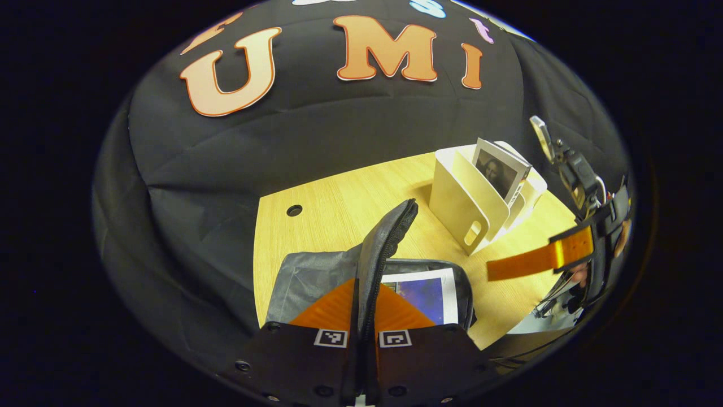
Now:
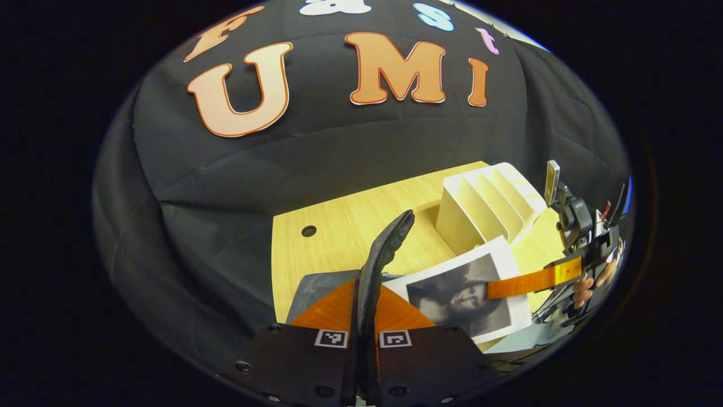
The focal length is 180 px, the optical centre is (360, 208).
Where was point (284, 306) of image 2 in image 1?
[266, 289]
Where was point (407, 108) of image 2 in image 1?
[397, 85]
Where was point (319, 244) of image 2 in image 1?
[305, 223]
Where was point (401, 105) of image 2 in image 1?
[391, 82]
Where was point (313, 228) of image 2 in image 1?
[299, 207]
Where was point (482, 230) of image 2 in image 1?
[481, 205]
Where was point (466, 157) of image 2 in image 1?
[460, 139]
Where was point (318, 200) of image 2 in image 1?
[306, 180]
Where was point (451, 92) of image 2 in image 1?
[443, 72]
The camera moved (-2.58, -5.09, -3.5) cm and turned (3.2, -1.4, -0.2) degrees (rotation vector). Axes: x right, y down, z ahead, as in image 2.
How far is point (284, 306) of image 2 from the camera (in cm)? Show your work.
In image 1: (266, 289)
Lens distortion: too large to triangulate
Depth by eye ≈ 39.5 cm
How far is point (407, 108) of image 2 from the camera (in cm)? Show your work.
In image 1: (397, 85)
Lens distortion: too large to triangulate
Depth by eye ≈ 52.9 cm
